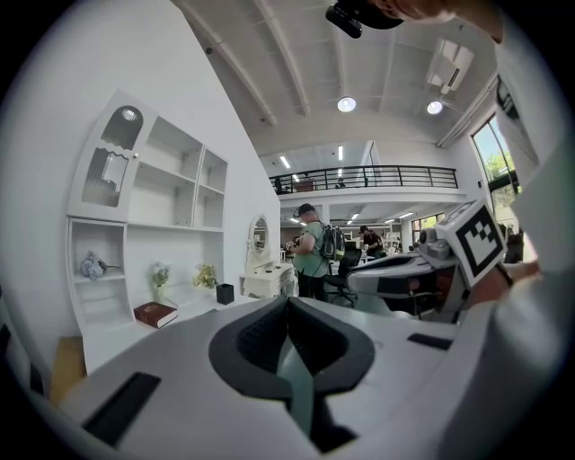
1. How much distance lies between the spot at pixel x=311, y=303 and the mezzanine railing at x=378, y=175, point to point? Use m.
The distance of the spot at pixel x=311, y=303 from the mezzanine railing at x=378, y=175 is about 5.69 m.
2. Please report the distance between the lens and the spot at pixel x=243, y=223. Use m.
The spot at pixel x=243, y=223 lies at roughly 1.77 m from the camera.
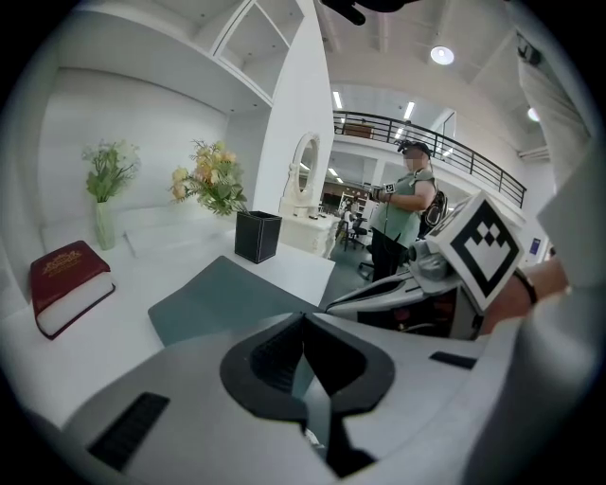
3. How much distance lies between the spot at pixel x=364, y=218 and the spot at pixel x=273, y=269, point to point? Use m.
The distance of the spot at pixel x=364, y=218 from the spot at pixel x=273, y=269 is about 3.62 m.
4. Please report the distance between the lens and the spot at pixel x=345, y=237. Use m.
The spot at pixel x=345, y=237 lies at roughly 3.39 m from the camera.
